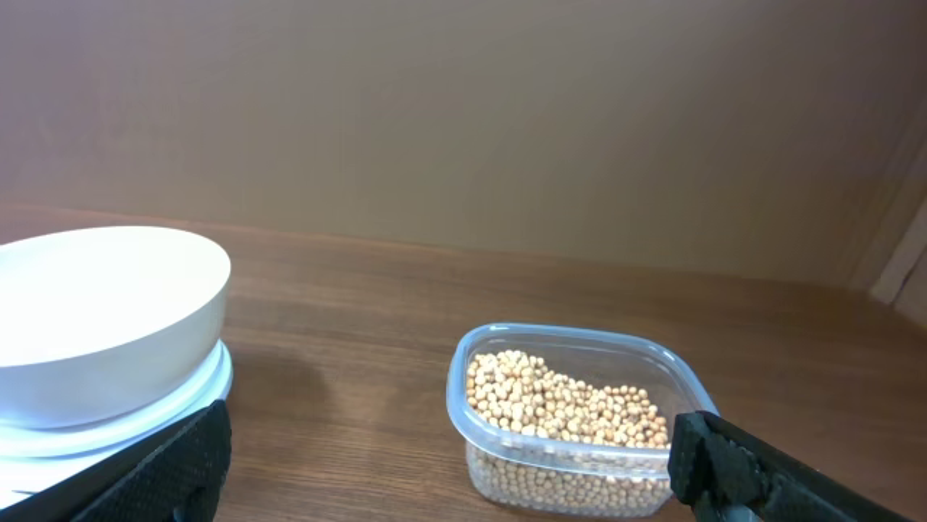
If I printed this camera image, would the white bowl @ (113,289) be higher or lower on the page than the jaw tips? Higher
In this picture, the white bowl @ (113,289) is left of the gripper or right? Left
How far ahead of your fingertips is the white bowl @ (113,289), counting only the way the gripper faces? 240 millimetres
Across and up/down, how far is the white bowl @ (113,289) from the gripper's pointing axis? Left: 265 millimetres and down: 96 millimetres
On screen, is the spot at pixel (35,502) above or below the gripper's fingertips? Below
